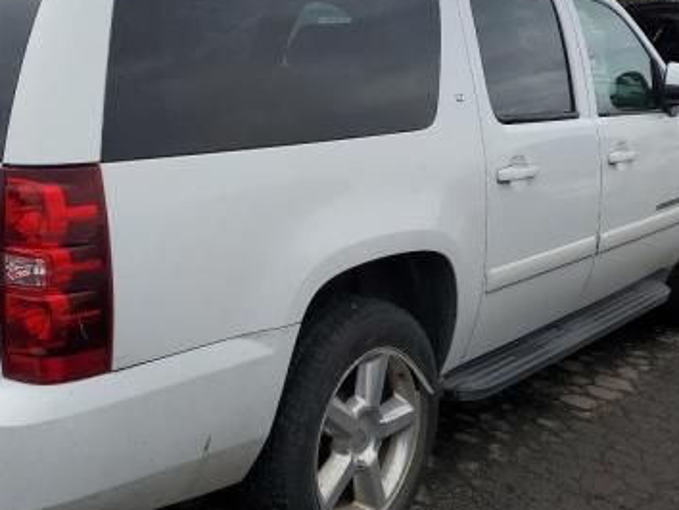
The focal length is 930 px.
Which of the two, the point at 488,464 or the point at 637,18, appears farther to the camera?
the point at 637,18

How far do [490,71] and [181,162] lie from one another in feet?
5.06

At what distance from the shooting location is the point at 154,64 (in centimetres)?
216

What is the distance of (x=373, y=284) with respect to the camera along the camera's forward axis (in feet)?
10.0

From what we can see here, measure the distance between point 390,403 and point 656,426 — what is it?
66.9 inches

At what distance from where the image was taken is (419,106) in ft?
9.75

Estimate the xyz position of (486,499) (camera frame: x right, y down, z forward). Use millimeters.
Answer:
(513, 865, 3426)

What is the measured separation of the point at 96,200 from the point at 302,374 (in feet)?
2.81

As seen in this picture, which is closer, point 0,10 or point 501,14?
point 0,10

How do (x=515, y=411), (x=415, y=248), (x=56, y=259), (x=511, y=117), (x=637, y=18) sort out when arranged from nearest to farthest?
(x=56, y=259) → (x=415, y=248) → (x=511, y=117) → (x=515, y=411) → (x=637, y=18)

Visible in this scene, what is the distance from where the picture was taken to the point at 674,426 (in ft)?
13.8

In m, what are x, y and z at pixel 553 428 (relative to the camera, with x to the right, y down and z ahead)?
(0.89, 0.73, 4.09)

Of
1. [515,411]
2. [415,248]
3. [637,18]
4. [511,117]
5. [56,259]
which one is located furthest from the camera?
[637,18]

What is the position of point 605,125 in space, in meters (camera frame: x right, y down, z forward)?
(1.10, -0.54, 4.00)

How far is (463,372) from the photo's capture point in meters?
3.48

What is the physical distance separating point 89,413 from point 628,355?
3.67 m

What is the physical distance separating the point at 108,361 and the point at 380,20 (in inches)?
56.3

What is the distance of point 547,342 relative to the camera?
153 inches

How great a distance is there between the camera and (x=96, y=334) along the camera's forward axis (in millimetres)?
2038

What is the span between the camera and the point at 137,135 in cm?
208

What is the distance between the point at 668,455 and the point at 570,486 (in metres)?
0.57

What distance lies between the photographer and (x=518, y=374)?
3.56 meters

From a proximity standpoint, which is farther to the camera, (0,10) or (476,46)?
(476,46)
